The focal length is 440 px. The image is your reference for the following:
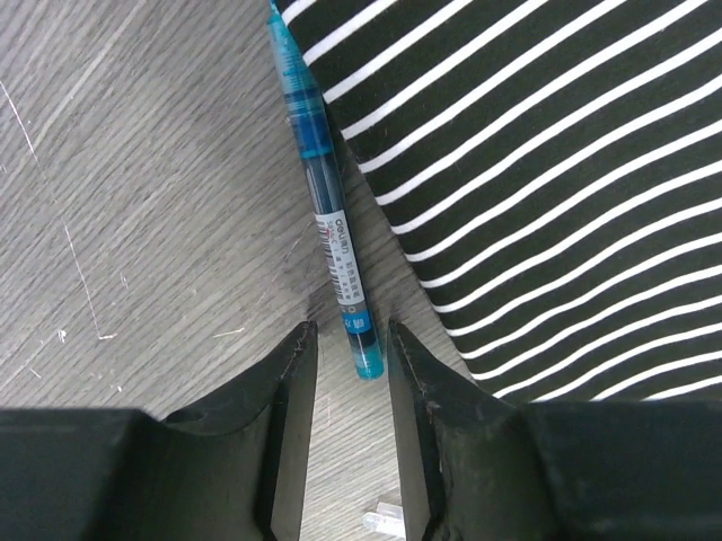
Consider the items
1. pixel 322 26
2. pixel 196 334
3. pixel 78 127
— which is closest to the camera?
pixel 322 26

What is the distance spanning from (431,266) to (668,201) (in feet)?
0.209

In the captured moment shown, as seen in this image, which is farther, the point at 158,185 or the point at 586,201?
the point at 158,185

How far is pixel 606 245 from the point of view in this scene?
0.121m

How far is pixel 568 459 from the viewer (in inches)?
1.23

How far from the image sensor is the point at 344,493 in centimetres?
18.7

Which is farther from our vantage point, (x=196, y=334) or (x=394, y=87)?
(x=196, y=334)

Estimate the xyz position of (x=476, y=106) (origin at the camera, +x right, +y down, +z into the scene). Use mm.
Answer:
(29, -41, 106)

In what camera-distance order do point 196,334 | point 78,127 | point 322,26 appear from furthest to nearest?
point 196,334 → point 78,127 → point 322,26

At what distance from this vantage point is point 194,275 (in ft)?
0.487

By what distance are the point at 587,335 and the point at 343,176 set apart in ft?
0.289

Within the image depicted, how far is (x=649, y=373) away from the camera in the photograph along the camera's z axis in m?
0.139

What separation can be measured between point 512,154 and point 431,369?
0.189 ft

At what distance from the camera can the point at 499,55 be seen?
101 millimetres

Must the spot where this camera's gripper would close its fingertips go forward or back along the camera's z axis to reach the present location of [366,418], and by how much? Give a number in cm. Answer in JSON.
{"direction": "forward", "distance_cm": 1.9}

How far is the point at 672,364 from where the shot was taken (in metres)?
0.136

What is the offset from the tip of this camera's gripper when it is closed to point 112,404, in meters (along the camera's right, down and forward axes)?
(-0.096, 0.034, 0.028)

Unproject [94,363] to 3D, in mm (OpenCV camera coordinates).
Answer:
(-101, 34, 170)

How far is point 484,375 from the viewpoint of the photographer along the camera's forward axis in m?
0.140

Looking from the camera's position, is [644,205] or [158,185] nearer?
[644,205]

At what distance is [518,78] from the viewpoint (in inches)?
4.08

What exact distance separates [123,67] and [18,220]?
0.067 meters

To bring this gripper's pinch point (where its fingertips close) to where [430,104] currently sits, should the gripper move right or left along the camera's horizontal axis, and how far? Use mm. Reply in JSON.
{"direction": "right", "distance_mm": 20}

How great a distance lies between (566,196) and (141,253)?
0.131 metres

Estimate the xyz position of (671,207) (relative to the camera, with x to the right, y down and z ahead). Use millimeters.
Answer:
(83, -18, 115)

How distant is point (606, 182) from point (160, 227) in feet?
0.430

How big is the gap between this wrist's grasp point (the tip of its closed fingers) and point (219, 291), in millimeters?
46
